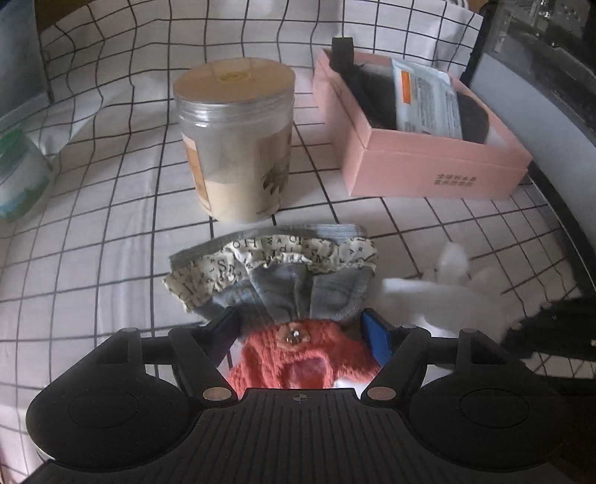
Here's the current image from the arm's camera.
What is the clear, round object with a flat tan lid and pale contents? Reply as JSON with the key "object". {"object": "jar"}
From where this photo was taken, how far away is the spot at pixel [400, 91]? 213 mm
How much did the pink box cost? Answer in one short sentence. I can't tell the price of the pink box from a photo.
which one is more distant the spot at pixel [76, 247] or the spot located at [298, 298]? the spot at pixel [76, 247]
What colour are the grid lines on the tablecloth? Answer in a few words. Black or dark grey
